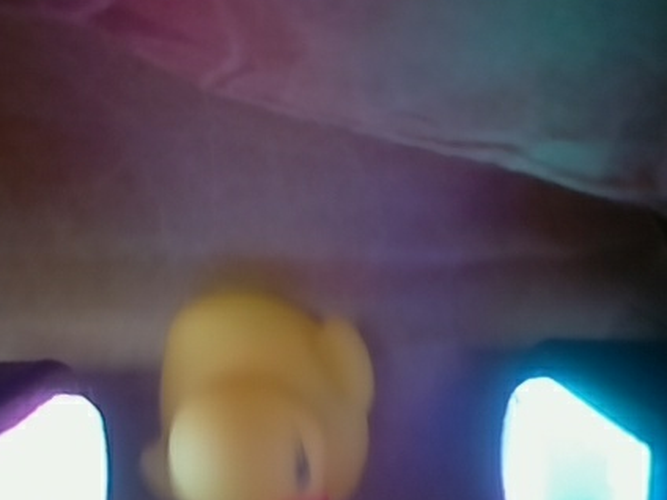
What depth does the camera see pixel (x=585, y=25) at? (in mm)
78 mm

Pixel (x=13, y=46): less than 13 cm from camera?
yes

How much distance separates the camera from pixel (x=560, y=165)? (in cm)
8.4 cm

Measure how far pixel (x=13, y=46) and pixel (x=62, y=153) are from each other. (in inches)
0.8 in

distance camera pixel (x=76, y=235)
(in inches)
3.2 in

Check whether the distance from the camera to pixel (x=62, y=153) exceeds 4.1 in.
no

